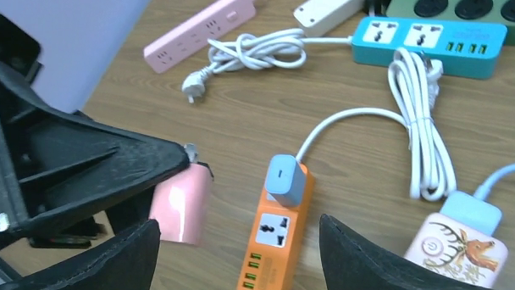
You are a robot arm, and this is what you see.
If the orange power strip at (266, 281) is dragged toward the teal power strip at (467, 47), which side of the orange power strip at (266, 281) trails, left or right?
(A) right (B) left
B
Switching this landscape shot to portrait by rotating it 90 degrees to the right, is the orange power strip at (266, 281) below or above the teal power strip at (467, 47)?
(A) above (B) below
A
